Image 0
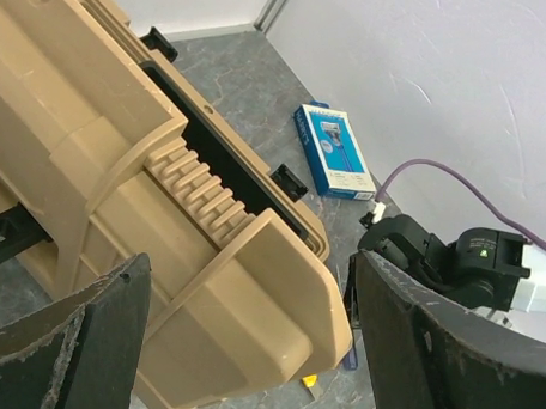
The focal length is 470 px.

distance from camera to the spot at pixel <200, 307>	20cm
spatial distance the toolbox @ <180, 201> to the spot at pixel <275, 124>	71cm
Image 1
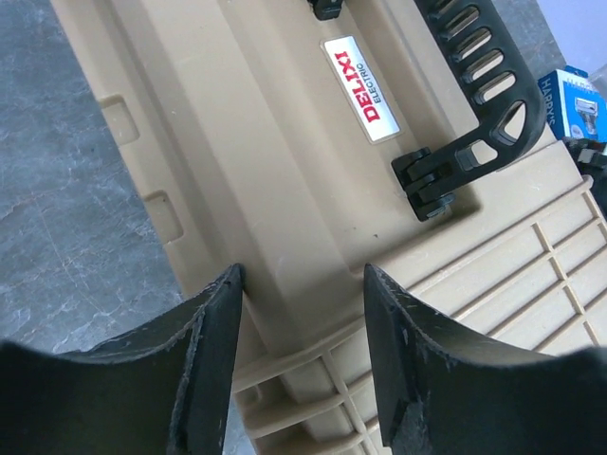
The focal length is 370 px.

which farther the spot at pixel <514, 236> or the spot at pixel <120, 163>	The spot at pixel <120, 163>
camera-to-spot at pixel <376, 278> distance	13cm
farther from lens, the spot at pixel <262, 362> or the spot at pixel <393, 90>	The spot at pixel <393, 90>
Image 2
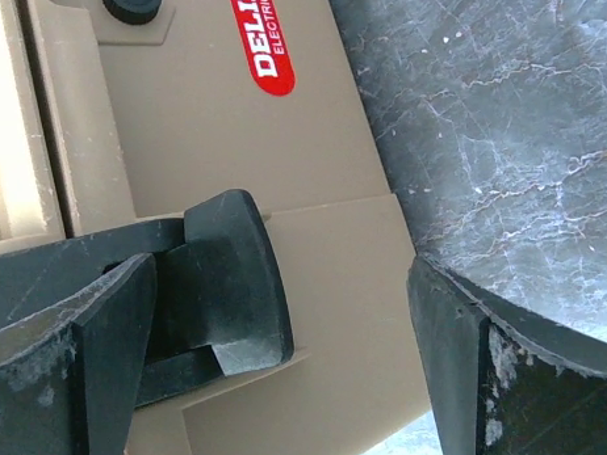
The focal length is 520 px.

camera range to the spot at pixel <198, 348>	15cm
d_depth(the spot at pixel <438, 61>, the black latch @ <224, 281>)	11cm
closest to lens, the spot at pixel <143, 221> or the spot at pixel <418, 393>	The spot at pixel <143, 221>
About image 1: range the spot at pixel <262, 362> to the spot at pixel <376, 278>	6cm
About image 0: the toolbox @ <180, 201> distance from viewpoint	20cm
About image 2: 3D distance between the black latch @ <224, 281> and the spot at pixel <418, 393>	15cm
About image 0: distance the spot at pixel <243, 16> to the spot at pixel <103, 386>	101cm
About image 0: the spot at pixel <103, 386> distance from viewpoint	10cm
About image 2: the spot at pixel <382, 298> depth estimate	24cm
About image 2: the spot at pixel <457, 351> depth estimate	11cm
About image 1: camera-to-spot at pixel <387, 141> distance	19cm
